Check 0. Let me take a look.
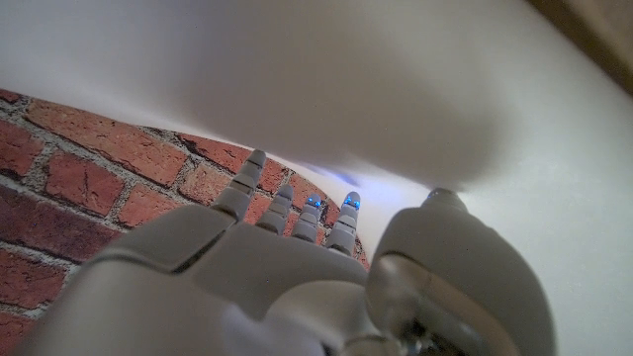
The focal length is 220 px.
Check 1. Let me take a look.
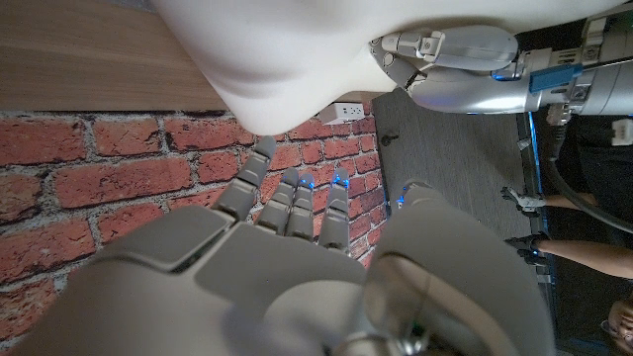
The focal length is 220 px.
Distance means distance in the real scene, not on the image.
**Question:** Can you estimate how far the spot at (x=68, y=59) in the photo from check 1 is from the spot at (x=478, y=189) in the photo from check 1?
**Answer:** 1928 mm

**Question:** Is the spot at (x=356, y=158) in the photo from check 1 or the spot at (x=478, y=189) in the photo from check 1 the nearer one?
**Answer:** the spot at (x=356, y=158) in the photo from check 1

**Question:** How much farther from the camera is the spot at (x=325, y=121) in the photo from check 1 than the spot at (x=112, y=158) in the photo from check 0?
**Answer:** 357 mm

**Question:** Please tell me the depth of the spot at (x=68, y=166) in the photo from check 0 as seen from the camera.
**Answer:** 303 mm

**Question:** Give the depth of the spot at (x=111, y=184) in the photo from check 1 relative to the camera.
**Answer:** 362 mm

